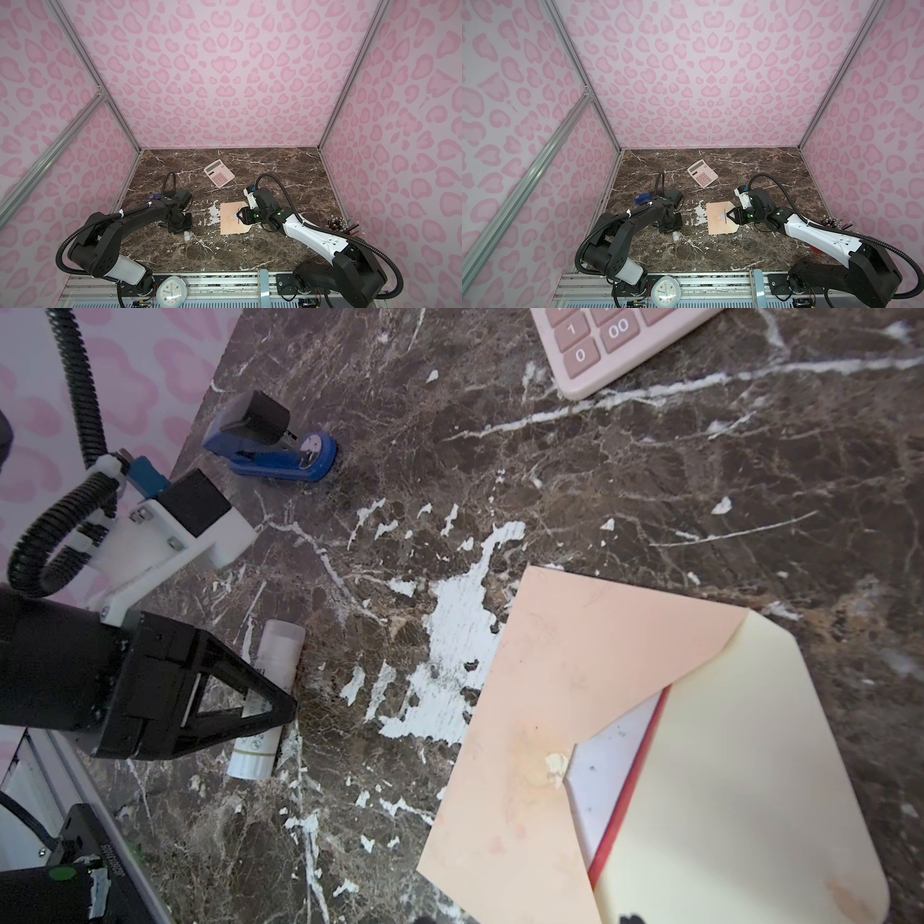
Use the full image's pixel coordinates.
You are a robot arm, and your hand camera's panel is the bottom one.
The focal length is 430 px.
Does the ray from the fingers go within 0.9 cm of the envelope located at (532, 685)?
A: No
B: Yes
A

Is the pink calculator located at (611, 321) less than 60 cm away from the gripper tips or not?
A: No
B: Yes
B

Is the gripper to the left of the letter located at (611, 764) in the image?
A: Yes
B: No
A

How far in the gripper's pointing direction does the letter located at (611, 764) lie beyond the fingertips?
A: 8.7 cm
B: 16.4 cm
A

